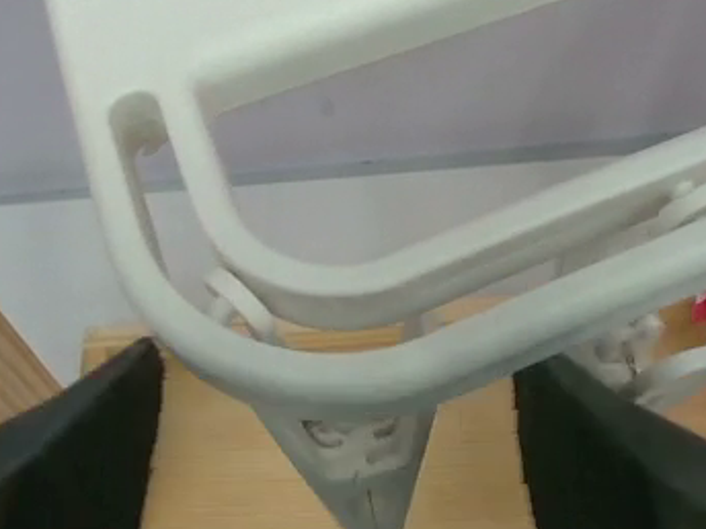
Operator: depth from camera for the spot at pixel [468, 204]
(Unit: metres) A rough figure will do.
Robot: 0.65 metres.
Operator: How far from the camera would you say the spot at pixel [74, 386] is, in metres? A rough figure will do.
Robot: 0.12 metres.
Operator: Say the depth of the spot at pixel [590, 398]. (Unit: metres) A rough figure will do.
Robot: 0.12 metres.
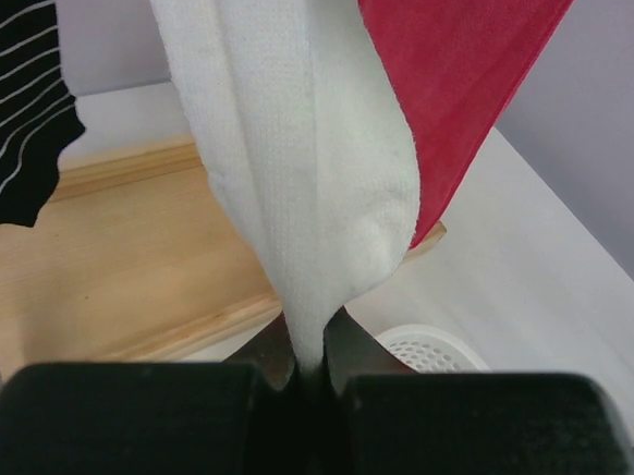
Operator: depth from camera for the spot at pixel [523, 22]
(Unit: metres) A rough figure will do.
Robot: 0.31 metres.
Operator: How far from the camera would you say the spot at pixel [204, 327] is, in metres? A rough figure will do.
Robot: 0.39 metres.
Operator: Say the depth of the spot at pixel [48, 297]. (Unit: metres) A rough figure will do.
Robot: 0.42 metres.
